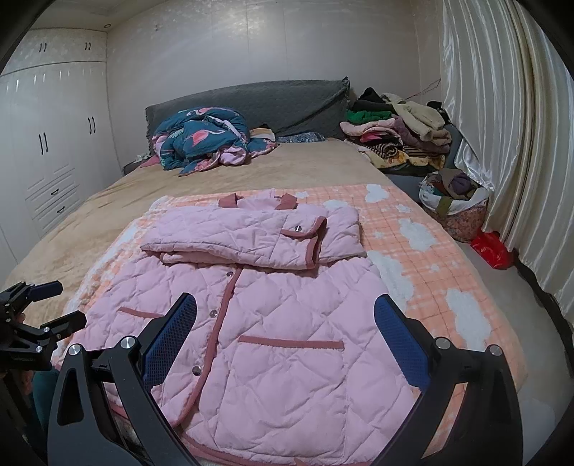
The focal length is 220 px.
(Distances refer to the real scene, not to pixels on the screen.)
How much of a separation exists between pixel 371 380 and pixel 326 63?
2.528 metres

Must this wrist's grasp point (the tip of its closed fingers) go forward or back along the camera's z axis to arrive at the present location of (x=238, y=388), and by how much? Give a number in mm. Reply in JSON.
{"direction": "forward", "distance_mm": 89}

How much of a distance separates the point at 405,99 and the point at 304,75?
1.119 m

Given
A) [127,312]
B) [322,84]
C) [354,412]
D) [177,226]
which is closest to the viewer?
[354,412]

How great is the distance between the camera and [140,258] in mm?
448

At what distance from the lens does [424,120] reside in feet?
4.399

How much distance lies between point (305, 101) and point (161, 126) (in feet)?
4.443

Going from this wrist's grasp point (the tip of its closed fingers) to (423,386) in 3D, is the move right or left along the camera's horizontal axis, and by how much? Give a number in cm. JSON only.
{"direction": "right", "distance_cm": 4.7}

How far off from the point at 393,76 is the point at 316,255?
2.494 m

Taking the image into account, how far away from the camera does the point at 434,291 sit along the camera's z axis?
1.135 ft

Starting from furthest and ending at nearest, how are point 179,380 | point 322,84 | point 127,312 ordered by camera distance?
point 322,84
point 127,312
point 179,380

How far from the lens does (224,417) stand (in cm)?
18.5

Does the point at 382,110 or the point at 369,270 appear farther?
the point at 382,110

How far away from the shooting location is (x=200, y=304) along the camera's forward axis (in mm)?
333

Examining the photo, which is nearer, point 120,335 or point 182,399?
point 182,399

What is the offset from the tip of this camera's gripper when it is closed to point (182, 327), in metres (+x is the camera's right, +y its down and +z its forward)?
(-0.051, 0.008, -0.037)

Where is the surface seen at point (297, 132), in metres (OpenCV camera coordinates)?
(0.114, -0.984, 1.950)

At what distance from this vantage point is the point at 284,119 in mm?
1905

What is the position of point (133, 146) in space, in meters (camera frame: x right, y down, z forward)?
(-1.979, -1.152, 2.184)

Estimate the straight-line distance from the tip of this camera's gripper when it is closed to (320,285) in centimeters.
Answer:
24.1

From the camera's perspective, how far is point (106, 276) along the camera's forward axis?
427mm

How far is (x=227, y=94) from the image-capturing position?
1.828 metres

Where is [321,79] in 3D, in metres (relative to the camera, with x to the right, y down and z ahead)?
(0.378, -1.627, 1.853)

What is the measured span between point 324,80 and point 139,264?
2295mm

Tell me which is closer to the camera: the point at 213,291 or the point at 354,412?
the point at 354,412

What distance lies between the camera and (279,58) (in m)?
1.758

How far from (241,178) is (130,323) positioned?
849 millimetres
